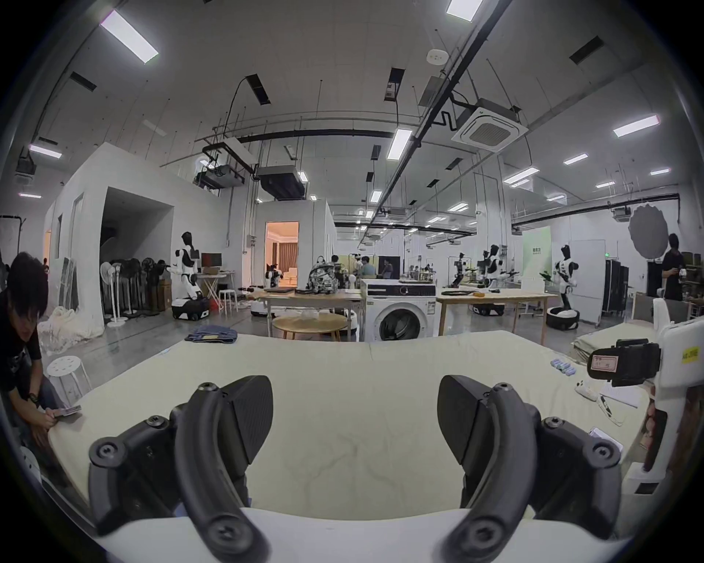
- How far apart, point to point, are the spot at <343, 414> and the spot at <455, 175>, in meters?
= 10.099
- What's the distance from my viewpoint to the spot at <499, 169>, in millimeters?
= 5621
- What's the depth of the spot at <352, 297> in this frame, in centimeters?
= 169.3
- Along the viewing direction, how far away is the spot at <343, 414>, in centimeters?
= 52.5
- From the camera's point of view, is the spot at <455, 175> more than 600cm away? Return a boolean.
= true
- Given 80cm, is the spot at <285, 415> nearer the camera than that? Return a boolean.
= true
